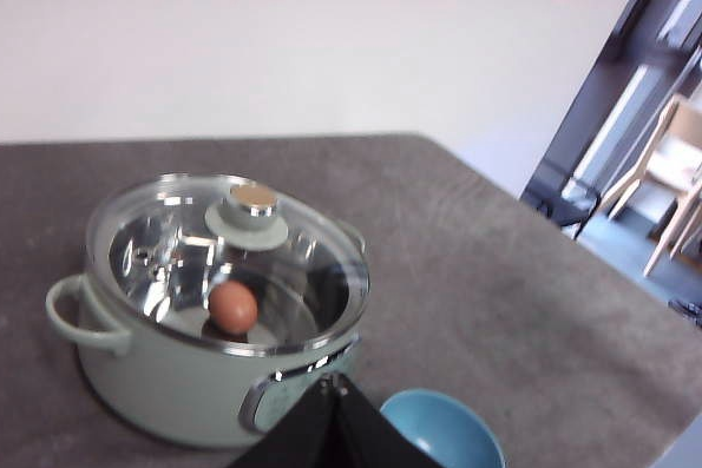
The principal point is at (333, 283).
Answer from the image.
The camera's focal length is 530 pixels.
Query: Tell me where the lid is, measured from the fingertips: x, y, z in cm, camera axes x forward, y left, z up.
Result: 38.5, 15.4, 7.3
